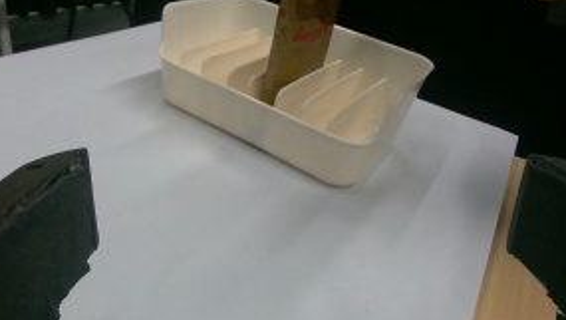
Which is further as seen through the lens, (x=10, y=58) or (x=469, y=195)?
(x=10, y=58)

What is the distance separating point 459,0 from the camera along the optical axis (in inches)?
27.03

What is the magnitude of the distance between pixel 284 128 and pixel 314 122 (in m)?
0.029

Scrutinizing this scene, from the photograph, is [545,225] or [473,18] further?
[473,18]

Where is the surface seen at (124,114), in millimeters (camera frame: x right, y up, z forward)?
(-150, 43, 398)

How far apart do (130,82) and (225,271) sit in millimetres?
271

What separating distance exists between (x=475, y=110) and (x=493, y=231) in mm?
419

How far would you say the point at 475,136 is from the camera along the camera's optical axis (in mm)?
511

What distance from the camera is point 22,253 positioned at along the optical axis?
6.2 cm

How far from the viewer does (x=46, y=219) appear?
2.66 inches

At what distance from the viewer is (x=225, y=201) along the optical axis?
32.4 centimetres

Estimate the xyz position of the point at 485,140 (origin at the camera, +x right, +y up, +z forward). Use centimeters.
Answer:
(23.3, 2.3, 50.7)

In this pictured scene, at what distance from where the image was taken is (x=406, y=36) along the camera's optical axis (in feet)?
2.485

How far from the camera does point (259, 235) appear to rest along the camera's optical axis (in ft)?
0.988

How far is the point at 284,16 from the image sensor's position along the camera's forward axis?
351 millimetres

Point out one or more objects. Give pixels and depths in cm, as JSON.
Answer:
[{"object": "cream rack tray", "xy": [358, 169], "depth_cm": 35.4}, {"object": "brown foil packet", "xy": [304, 8], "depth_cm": 34.6}]

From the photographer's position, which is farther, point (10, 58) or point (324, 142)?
point (10, 58)

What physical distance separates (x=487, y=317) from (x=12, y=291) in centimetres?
32.2
